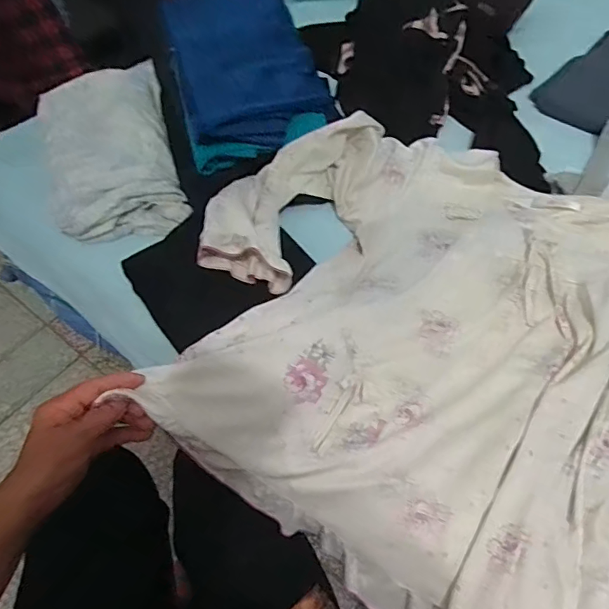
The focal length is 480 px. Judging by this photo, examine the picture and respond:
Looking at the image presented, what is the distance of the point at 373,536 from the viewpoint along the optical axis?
0.43 meters

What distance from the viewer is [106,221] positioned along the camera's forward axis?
63.1 centimetres

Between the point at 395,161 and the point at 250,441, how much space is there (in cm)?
42.9

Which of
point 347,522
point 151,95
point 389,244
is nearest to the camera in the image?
point 347,522

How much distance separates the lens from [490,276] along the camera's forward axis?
0.56m

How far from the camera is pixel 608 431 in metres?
0.43

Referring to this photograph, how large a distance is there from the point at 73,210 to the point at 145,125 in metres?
0.17

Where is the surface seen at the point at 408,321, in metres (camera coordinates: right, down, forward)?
(0.110, 0.019, 0.511)

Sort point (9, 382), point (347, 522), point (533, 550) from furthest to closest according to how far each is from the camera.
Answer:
point (9, 382) > point (347, 522) > point (533, 550)

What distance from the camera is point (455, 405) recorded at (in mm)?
474

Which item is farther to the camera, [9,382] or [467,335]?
[9,382]

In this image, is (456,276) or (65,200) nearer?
(456,276)

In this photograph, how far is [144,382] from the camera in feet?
1.52

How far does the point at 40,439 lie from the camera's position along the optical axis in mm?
395

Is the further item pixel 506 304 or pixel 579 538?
pixel 506 304

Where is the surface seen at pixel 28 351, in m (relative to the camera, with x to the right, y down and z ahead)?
(-0.682, 0.116, 1.199)

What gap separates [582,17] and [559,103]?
0.24 meters

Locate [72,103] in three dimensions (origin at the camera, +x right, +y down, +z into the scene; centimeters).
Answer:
(-36.8, -31.8, 78.1)

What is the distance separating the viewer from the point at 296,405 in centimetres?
45.1

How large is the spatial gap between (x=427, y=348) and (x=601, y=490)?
7.68 inches

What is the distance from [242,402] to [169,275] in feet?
0.58

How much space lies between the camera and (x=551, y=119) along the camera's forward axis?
30.30 inches

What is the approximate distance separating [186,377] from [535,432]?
1.072 ft
